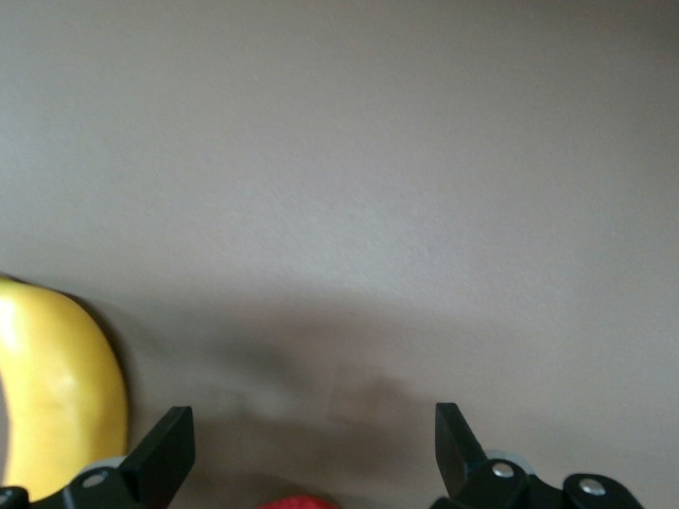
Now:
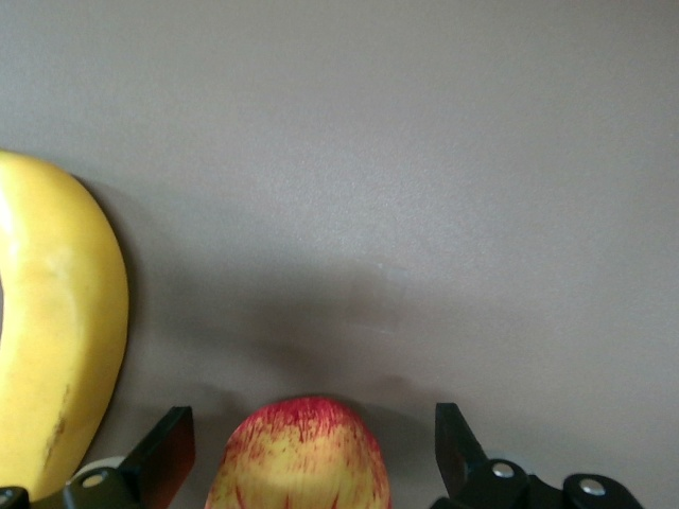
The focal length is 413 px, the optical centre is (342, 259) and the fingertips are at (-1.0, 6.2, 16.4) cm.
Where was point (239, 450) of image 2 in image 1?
out of view
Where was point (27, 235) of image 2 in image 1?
[34, 370]
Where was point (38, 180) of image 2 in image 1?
[45, 315]
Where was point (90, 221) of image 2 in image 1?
[91, 348]
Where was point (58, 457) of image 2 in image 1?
out of view
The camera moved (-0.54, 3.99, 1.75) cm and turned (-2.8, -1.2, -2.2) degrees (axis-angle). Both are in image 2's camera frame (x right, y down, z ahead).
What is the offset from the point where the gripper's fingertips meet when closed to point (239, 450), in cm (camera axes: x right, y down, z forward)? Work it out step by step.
Same point in image 1: out of view, so can't triangulate
Depth by eye: about 14.5 cm
Right of the camera = (x - centre x) * depth / focal length = (239 - 342) * 14.5 / 413 = -3.6 cm
Down from the camera = (y - centre y) * depth / focal length = (450 - 259) * 14.5 / 413 = 6.7 cm
Offset = (right, down, depth) - fingertips = (-3.6, 6.7, 14.5) - (-1.0, 6.2, 16.4) = (-2.6, 0.5, -1.9) cm
Between the fingers? maybe
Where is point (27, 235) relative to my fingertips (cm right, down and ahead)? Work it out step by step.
Same point in image 1: (34, 370)
Lens distortion: small
Corrected for the turn = (34, 370) rotated by (2.8, 1.2, 2.2) degrees = (47, 336)
Disparity in y = 336 - 235 = 101 px
Pixels from centre = 336 - 259 = 77 px
Depth = (focal length * move down - pixels from centre * move ahead) / disparity = (413 * 3.99 - 77 * 1.75) / 101 = (1647.87 - 134.75) / 101 = 1513.12 / 101 = 15.0 cm
Right of the camera: about -11.6 cm
Down from the camera: about -0.9 cm
Offset = (right, down, depth) - fingertips = (-11.6, -0.9, 15.0) - (-1.0, 6.2, 16.4) = (-10.6, -7.1, -1.4) cm
Between the fingers? no
